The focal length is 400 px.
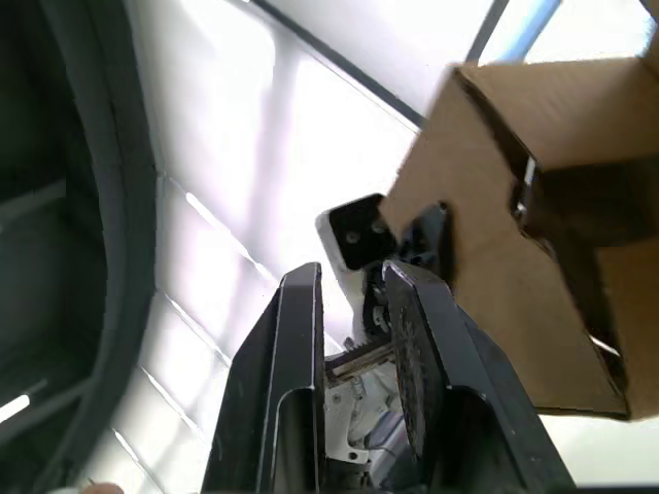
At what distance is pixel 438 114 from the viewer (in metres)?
0.13

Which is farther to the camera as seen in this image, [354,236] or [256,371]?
[354,236]

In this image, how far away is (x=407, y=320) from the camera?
0.08 m

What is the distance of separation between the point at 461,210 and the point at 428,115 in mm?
35

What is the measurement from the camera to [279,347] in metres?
0.07

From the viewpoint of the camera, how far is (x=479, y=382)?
0.06 meters

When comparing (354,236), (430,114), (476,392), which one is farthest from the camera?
(354,236)

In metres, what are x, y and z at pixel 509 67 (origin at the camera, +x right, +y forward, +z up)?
(0.056, 0.125, 0.058)

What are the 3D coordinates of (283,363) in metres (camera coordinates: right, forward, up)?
(-0.008, 0.065, -0.018)

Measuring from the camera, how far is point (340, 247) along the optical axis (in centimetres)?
22.8

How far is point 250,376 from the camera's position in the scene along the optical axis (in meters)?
0.07

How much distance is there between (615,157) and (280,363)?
12.0cm

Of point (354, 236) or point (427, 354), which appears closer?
point (427, 354)

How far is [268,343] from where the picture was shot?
7.0 cm

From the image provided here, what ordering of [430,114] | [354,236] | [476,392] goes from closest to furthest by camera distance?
[476,392]
[430,114]
[354,236]

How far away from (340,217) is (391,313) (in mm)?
142

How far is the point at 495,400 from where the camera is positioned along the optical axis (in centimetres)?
6.1

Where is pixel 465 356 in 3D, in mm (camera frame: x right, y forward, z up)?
(22, 66, -17)

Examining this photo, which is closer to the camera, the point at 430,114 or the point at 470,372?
the point at 470,372

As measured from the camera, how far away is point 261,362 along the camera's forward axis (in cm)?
6.6

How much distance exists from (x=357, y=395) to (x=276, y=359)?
0.665 ft
